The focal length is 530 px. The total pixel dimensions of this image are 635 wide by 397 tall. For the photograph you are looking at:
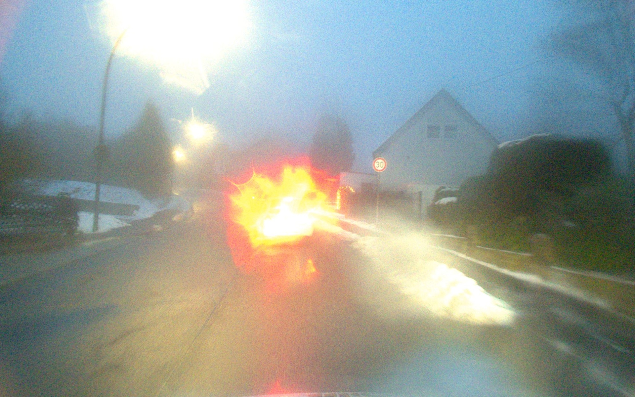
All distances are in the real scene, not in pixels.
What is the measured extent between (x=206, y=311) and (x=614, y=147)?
7.74 meters

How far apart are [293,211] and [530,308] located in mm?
9907

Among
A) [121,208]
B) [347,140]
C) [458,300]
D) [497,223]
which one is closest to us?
[458,300]

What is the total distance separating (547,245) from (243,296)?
5.15 m

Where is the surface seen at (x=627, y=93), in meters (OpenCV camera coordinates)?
(17.44, -5.53, 30.53)

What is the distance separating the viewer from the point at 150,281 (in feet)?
30.5

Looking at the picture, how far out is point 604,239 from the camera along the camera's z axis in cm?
744

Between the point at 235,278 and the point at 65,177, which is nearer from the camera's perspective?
the point at 235,278

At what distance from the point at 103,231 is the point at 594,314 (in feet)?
52.4

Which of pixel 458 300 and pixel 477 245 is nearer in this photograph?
pixel 458 300

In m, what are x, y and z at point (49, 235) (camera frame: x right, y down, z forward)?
(-8.03, 1.14, 15.68)

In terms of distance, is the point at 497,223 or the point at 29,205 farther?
the point at 29,205

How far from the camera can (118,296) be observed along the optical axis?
8.02 meters

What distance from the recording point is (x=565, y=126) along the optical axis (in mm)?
9544

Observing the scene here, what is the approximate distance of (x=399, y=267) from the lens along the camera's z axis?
10756 millimetres

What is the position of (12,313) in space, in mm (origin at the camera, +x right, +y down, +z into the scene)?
(-4068, 1471, 6992)

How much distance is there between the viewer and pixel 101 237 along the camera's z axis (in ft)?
52.8

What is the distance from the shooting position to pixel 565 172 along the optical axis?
31.0 feet

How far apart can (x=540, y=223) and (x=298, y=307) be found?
484 cm

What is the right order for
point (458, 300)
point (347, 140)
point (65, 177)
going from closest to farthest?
point (458, 300), point (65, 177), point (347, 140)

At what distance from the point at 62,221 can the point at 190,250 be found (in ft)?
16.5

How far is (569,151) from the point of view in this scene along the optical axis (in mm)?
9548

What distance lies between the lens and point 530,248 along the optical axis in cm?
984
